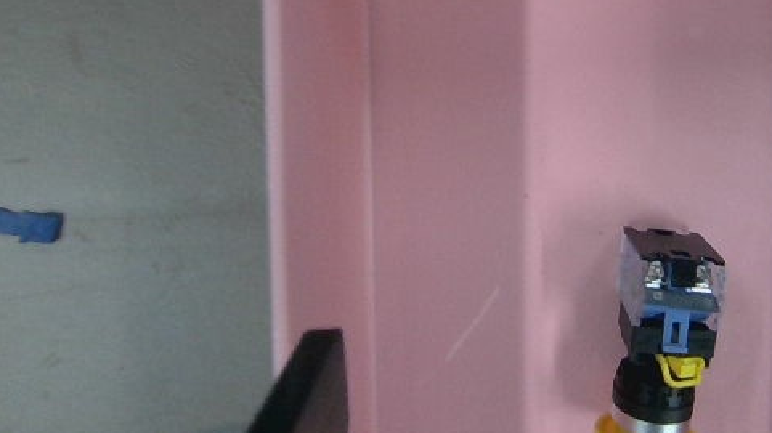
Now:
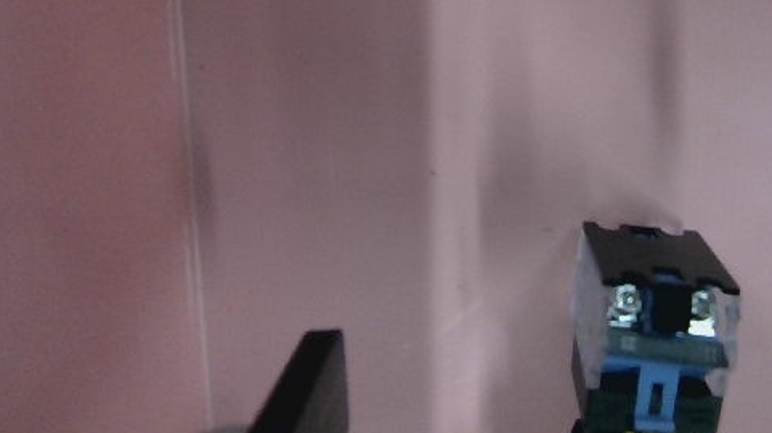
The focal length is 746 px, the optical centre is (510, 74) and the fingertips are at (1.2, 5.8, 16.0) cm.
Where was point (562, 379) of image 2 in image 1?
[611, 334]
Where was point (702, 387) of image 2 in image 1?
[703, 326]
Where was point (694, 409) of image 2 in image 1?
[699, 339]
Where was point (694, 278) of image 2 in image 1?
[697, 256]
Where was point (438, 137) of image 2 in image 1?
[531, 172]
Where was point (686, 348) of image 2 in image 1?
[693, 299]
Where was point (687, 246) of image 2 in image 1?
[692, 240]
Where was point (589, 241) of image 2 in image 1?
[628, 237]
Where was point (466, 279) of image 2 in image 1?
[546, 266]
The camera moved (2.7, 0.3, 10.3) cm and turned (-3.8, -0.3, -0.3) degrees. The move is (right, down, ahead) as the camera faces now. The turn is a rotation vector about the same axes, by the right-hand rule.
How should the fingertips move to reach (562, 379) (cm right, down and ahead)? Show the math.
Same point in image 1: (611, 334)
Lens distortion: small
Corrected for the turn = (611, 334) rotated by (3.8, 0.3, 0.3) degrees = (612, 280)
Parallax in y = 280 - 379 = -99 px
Pixels from centre = 280 - 74 = 206 px
Depth = (focal length · move down - pixels from centre · move ahead) / parallax = (746 · 0.3 - 206 · 10.3) / (-99) = (223.8 - 2121.8) / (-99) = -1898 / (-99) = 19.2 cm
Right of the camera = (x - centre x) · depth / focal length = (562 - 510) · 19.2 / 746 = 1.3 cm
Down from the camera = (y - centre y) · depth / focal length = (379 - 74) · 19.2 / 746 = 7.8 cm
Offset = (right, down, depth) - fingertips = (1.3, 7.8, 19.2) - (1.2, 5.8, 16.0) = (0.1, 2.0, 3.2) cm
Between the fingers? no
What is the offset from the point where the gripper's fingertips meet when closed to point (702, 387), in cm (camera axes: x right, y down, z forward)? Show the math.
Same point in image 1: (703, 326)
Lens distortion: small
Corrected for the turn = (703, 326) rotated by (3.8, 0.3, 0.3) degrees = (702, 273)
Parallax in y = 273 - 387 = -114 px
Pixels from centre = 273 - 74 = 199 px
Depth = (focal length · move down - pixels from centre · move ahead) / parallax = (746 · 0.3 - 199 · 10.3) / (-114) = (223.8 - 2049.7) / (-114) = -1825.9 / (-114) = 16.0 cm
Right of the camera = (x - centre x) · depth / focal length = (702 - 510) · 16.0 / 746 = 4.1 cm
Down from the camera = (y - centre y) · depth / focal length = (387 - 74) · 16.0 / 746 = 6.7 cm
Offset = (right, down, depth) - fingertips = (4.1, 6.7, 16.0) - (1.2, 5.8, 16.0) = (2.9, 0.9, 0.0) cm
Between the fingers? maybe
